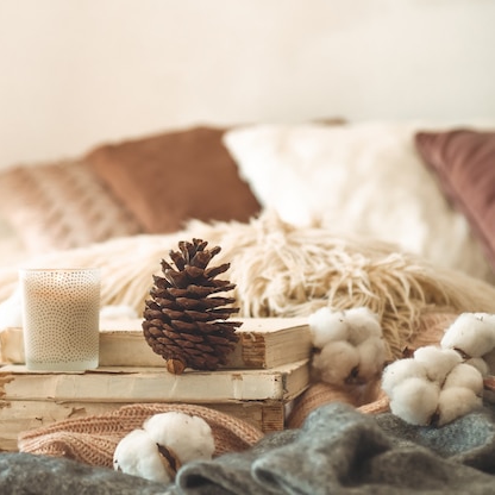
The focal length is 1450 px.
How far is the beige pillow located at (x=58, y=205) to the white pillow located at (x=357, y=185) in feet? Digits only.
1.4
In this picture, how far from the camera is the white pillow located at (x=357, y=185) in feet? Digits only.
6.5
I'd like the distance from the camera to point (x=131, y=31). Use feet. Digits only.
8.3
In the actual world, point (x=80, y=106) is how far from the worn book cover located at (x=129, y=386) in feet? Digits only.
4.5
